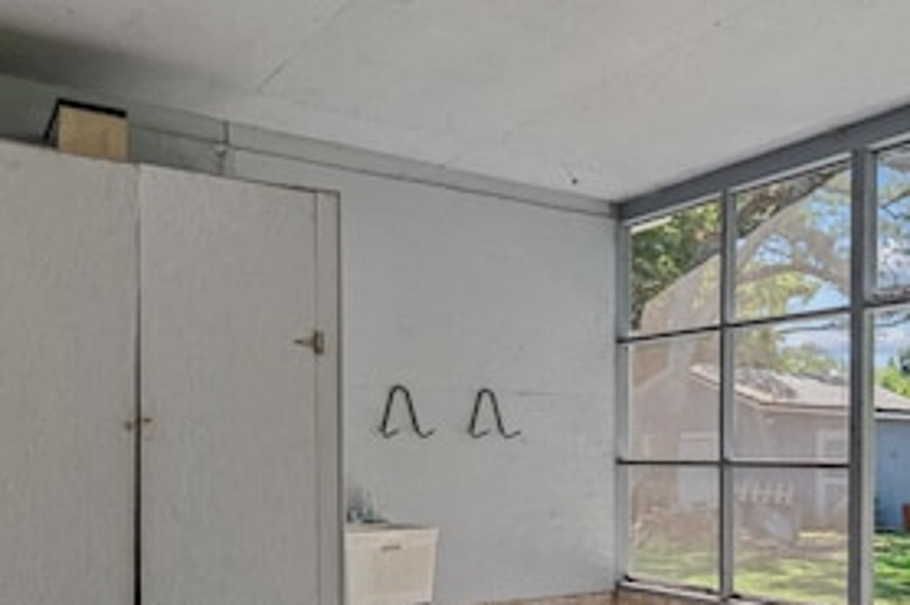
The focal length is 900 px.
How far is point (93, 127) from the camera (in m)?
3.641
